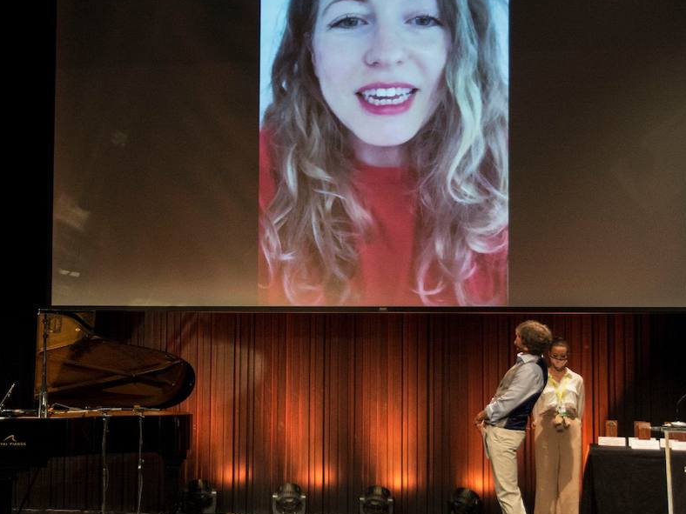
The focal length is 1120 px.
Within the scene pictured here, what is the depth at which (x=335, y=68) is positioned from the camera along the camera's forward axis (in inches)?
316

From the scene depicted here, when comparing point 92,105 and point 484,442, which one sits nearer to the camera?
point 484,442

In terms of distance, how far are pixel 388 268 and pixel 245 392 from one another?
1.56 metres

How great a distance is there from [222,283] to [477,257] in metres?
1.84

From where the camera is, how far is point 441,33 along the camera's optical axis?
783 cm

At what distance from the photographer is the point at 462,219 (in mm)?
7811

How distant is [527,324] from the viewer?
651cm

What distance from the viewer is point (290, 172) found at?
808 cm

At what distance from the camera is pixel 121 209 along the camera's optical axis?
8.25m

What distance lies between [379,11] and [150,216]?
222 centimetres

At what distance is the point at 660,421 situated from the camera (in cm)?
795

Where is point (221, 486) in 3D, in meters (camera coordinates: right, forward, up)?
(-0.92, 8.50, -1.74)

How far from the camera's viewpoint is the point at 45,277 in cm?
885

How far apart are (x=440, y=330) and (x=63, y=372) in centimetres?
276

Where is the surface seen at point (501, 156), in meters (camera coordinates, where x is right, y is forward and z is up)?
(1.09, 7.79, 0.69)

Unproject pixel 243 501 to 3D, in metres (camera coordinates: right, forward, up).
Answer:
(-0.75, 8.45, -1.84)

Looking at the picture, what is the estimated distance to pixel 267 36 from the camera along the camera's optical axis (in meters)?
8.14

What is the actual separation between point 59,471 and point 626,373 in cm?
433

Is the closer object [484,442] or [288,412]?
[484,442]

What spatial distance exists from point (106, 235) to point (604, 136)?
363cm
